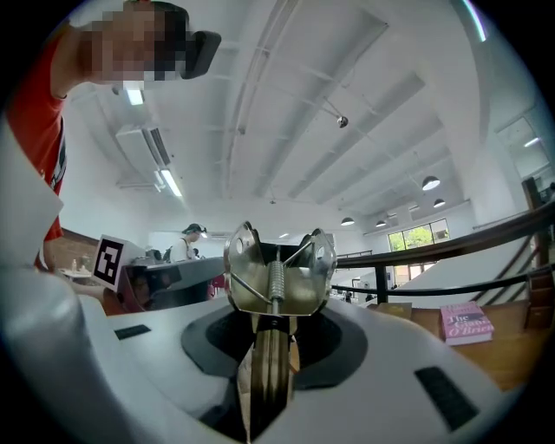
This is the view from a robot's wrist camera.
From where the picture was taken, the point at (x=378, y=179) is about 4.187 meters away.
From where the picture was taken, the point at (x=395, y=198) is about 5.089 meters away.
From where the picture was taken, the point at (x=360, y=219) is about 6.694 meters away.
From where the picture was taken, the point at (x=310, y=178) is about 4.302 meters away.
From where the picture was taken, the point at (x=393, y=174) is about 3.824 meters away.
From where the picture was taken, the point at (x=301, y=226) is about 5.351 meters away.
